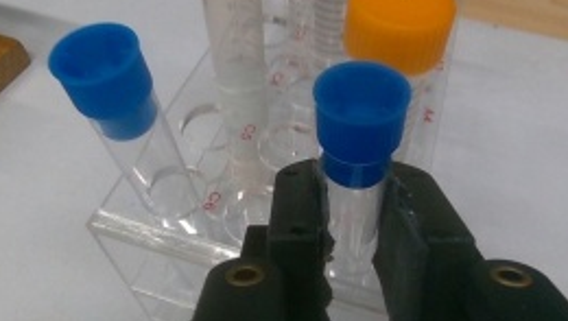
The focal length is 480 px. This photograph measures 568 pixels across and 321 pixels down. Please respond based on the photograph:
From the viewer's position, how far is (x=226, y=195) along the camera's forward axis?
11.0 cm

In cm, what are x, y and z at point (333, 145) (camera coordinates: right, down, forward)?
(0.7, -0.2, 7.0)

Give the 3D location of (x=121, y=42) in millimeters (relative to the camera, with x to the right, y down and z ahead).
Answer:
(-30, -22, 90)

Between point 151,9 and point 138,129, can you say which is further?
point 151,9

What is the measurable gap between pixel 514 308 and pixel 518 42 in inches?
10.07

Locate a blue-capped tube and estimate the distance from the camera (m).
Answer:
[359, 147], 0.068 m

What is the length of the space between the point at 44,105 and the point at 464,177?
0.689 feet

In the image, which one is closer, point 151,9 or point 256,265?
point 256,265

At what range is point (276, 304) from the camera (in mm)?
62

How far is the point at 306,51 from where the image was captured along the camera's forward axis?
15.2cm

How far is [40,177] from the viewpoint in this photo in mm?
218

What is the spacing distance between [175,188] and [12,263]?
12.9cm

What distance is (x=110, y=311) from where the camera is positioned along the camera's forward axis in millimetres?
178

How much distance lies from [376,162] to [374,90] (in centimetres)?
1.1

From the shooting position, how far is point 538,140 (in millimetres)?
227

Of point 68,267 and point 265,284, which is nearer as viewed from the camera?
point 265,284

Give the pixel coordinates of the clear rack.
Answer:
(171,243)

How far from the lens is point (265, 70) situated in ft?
0.44

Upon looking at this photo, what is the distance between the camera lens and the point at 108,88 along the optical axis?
0.283 ft
